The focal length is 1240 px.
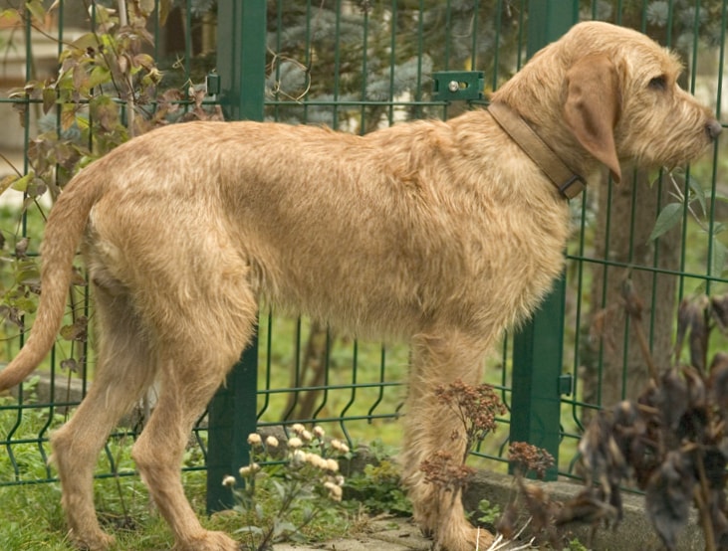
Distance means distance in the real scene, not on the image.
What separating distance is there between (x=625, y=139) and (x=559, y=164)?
0.95 feet

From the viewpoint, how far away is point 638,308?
321 cm

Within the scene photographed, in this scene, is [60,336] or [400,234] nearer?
[400,234]

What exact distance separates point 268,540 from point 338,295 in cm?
102

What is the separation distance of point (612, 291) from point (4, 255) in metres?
4.07

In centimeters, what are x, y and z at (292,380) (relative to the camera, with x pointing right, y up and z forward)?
(-52, -76, 895)

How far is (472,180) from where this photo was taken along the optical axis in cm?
492

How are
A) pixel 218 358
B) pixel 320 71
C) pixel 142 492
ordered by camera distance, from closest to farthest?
pixel 218 358 → pixel 142 492 → pixel 320 71

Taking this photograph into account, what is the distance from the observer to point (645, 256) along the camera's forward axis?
26.3ft

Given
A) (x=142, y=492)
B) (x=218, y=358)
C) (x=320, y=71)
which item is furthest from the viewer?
(x=320, y=71)

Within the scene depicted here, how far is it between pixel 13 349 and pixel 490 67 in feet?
16.7

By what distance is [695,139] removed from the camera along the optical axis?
502cm

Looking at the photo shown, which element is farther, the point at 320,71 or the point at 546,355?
the point at 320,71

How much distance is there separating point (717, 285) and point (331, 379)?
6488 millimetres

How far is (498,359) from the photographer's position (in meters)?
6.66

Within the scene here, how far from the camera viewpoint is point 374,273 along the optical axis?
4.94 meters

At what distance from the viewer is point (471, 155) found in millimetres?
4969

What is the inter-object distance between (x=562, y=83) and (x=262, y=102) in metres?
1.33

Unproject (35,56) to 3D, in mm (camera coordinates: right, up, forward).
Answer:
(-3012, 2012, 11375)

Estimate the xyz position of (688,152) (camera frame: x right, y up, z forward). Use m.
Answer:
(1.32, 0.50, 5.05)

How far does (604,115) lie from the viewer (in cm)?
478

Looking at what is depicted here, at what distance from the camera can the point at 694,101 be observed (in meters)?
5.05

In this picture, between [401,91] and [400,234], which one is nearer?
[400,234]
